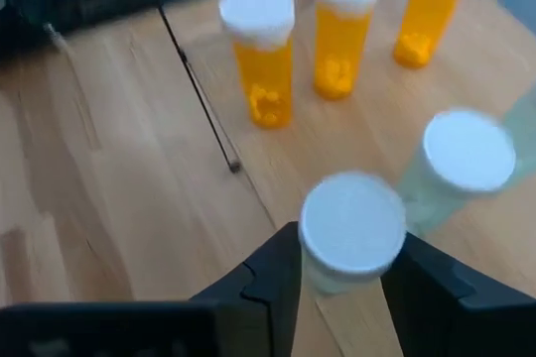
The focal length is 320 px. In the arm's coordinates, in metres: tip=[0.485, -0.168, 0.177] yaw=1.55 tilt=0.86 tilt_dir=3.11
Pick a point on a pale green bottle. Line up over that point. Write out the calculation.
Pale green bottle: pixel (351, 233)
Spot straight below the gripper: (344, 233)
Error right in the image ≈ -0.002 m
Error up in the image ≈ -0.011 m
Image right, in the arm's axes = (cos(yaw), sin(yaw)) = (cos(1.55), sin(1.55)) = (0.021, 1.000)
Image up, in the arm's axes = (-sin(yaw), cos(yaw)) = (-1.000, 0.021)
Move = error right * image right + error up * image up = -0.002 * (0.021, 1.000) + (-0.011) * (-1.000, 0.021) = (0.011, -0.002) m
Target = tip + move = (0.485, -0.168) + (0.011, -0.002) = (0.496, -0.170) m
Length of the move = sqrt(0.011^2 + (-0.002)^2) = 0.011 m
Lined up before the move (within 0.02 m)? 0.011 < 0.02, so yes
